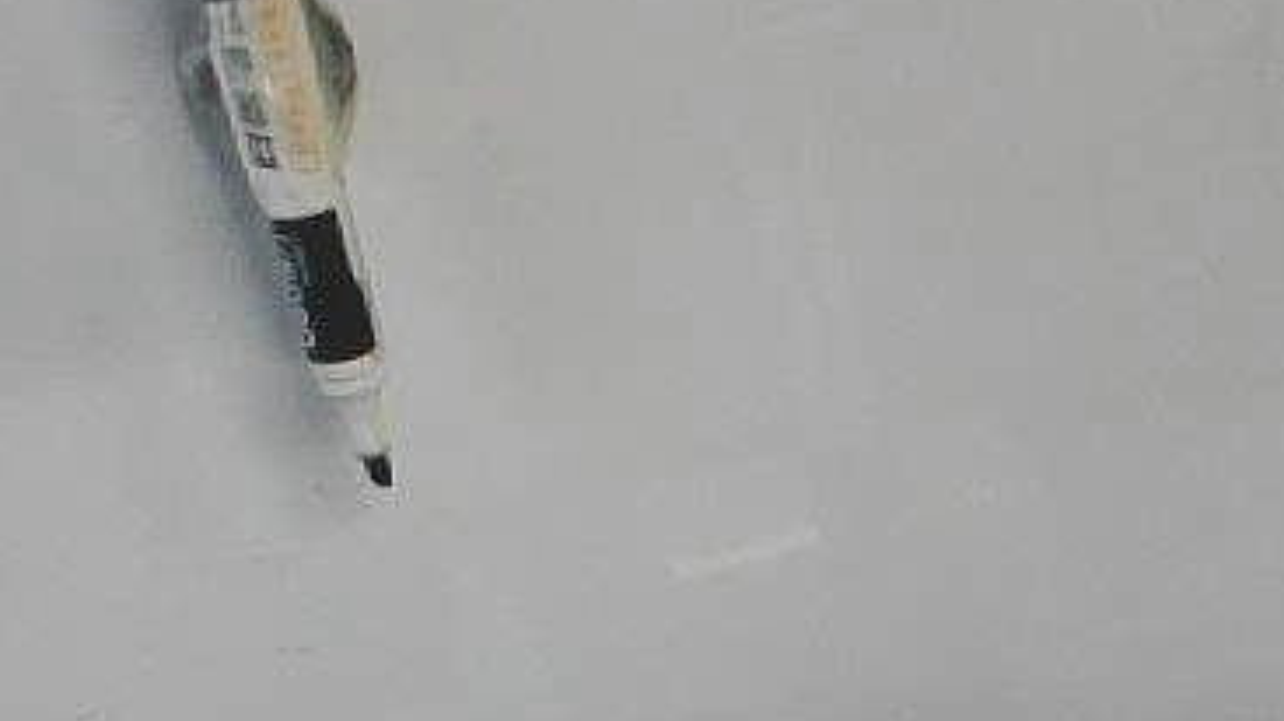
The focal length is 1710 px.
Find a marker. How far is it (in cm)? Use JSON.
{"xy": [246, 8], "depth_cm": 28.5}
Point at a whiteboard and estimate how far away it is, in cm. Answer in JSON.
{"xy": [977, 271], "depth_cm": 36.5}
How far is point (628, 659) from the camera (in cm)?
40.1
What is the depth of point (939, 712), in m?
0.428
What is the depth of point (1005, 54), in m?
0.339
